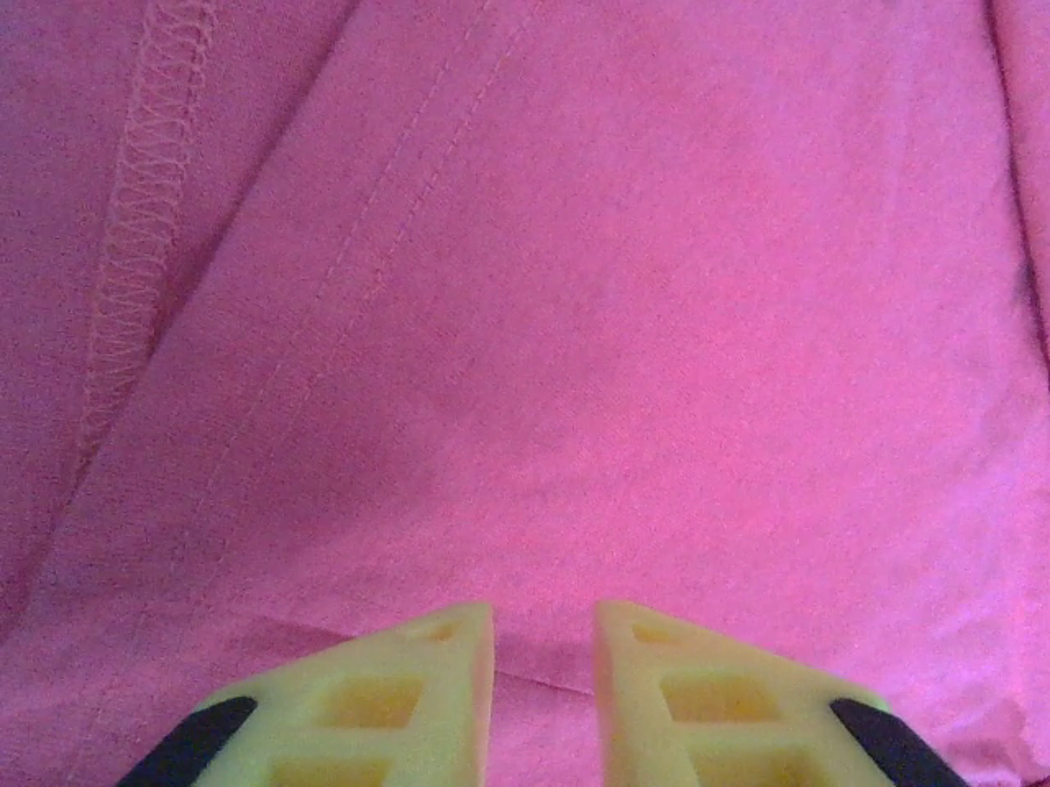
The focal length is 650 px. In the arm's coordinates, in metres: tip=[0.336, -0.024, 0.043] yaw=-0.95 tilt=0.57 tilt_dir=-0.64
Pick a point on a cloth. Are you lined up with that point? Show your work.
Cloth: at (657, 328)
Spot straight below the gripper: (453, 544)
Error right in the image ≈ 0.046 m
Error up in the image ≈ 0.035 m
Image right, in the arm's axes = (cos(yaw), sin(yaw)) = (cos(-0.95), sin(-0.95)) = (0.582, -0.813)
Image up, in the arm's axes = (-sin(yaw), cos(yaw)) = (0.813, 0.582)
Move = error right × image right + error up × image up = 0.046 × (0.582, -0.813) + 0.035 × (0.813, 0.582) = (0.055, -0.017) m
New position = tip + move = (0.336, -0.024) + (0.055, -0.017) = (0.391, -0.041) m
Length of the move = √(0.055² + (-0.017)²) = 0.058 m
Lined up (within 0.02 m)? 0.058 ≥ 0.02, so no
